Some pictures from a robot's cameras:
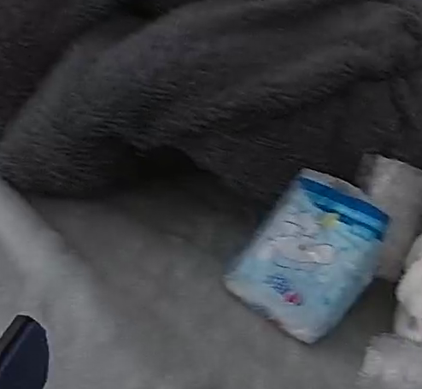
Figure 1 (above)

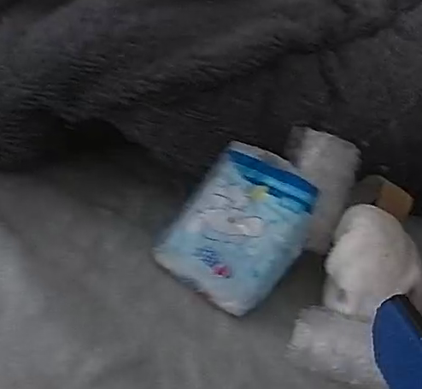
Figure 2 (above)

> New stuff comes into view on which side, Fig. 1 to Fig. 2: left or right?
right
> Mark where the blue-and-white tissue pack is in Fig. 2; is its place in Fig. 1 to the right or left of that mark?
right
